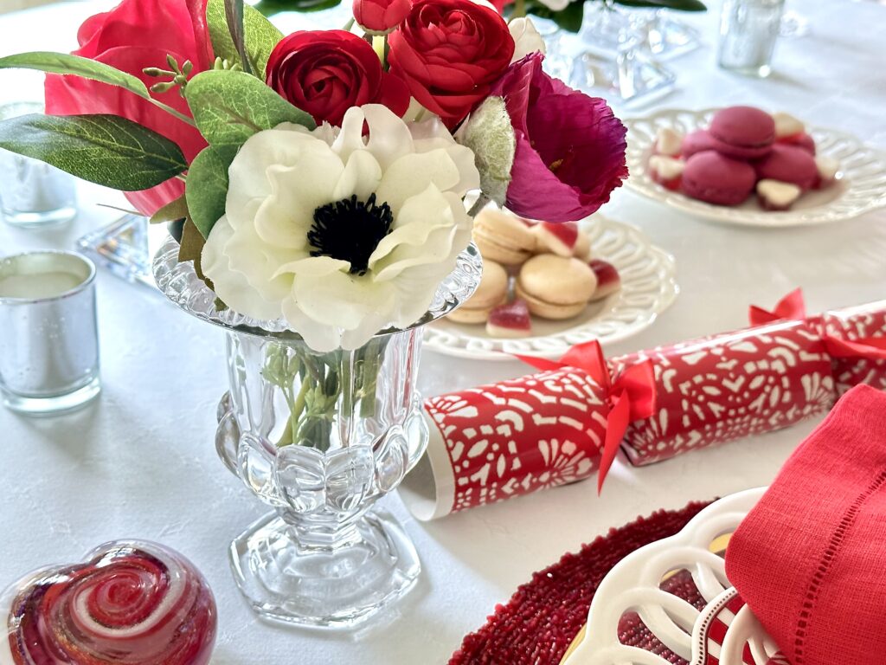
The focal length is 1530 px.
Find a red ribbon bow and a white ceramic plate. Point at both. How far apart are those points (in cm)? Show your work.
Red ribbon bow: pixel (616, 394), depth ≈ 74.2 cm
White ceramic plate: pixel (594, 318), depth ≈ 86.5 cm
Offset across the image ≈ 3.8 cm
Depth offset = 86.5 - 74.2 = 12.3 cm
Straight-line distance = √(offset across the image² + depth offset²) = √(3.8² + 12.3²) = 12.9 cm
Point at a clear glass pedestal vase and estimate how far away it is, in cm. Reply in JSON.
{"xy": [319, 455], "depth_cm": 63.4}
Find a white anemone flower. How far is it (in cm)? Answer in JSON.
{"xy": [343, 224], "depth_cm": 53.1}
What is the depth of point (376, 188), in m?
0.532
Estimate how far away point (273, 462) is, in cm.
64.4
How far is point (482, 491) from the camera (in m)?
0.707
